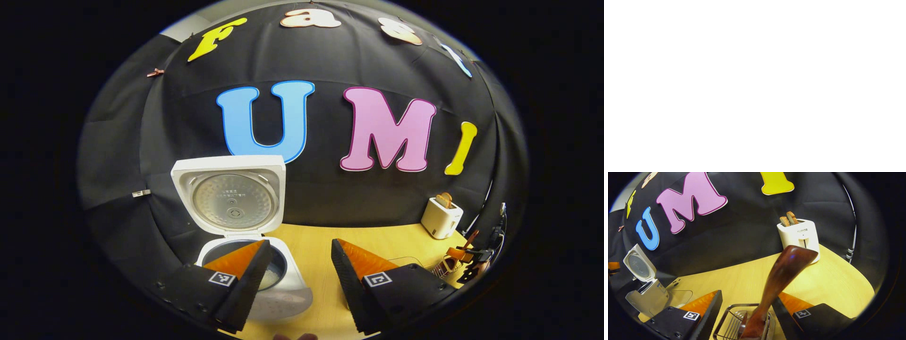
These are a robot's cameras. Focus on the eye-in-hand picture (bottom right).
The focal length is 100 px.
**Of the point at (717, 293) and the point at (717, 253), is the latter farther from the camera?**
Yes.

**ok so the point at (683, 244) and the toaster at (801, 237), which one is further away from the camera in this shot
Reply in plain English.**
Farther: the point at (683, 244)

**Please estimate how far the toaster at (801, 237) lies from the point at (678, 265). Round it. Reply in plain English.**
approx 75cm

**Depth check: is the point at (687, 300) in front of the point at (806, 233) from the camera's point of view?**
No.

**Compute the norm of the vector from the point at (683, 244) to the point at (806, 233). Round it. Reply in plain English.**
It's about 58cm.

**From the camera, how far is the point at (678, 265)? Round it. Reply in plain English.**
It's 52cm away.

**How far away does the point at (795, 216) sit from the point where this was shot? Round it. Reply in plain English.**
Depth: 41cm.

